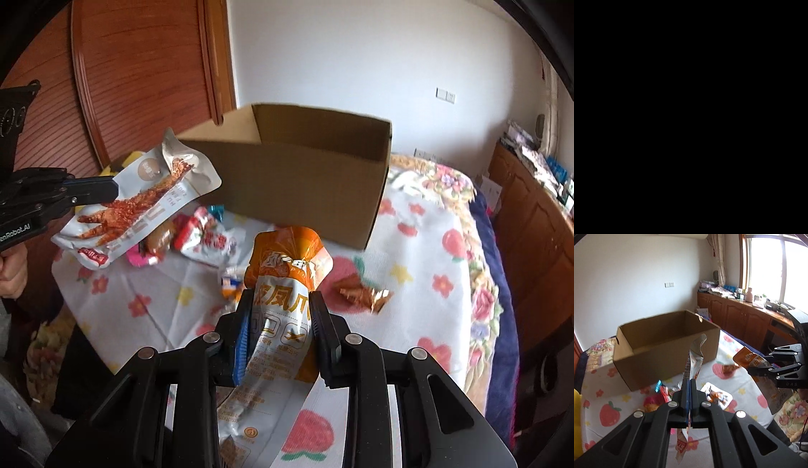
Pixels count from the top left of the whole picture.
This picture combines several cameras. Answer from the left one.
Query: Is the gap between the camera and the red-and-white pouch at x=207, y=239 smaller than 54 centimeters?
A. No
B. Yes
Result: B
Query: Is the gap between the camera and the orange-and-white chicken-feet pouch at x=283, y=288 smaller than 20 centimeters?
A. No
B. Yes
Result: B
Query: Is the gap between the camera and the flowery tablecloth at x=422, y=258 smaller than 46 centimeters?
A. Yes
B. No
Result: A
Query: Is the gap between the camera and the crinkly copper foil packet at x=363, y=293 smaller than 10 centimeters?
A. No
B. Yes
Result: A
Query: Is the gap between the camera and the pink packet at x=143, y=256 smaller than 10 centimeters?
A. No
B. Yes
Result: A
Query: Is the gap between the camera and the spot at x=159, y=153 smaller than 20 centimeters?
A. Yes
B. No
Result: A
